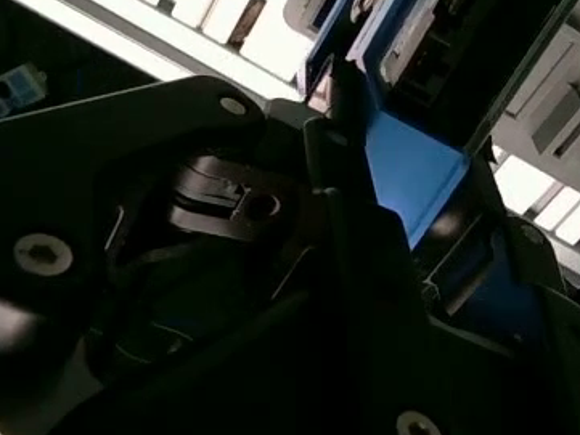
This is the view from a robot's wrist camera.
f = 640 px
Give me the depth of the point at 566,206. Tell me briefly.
Roughly 14.4in.
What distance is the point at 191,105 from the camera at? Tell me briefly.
The depth is 4.2in.
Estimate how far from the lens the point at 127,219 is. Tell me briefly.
Depth: 3.9in.
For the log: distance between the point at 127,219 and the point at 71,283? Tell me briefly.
Around 1.2in.
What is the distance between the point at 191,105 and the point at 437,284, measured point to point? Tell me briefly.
I'd say 2.4in.
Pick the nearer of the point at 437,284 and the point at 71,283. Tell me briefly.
The point at 71,283, it seems.
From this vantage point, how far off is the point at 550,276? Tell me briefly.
Maybe 4.3in.
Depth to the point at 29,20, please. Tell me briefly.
I'd estimate 47.1in.
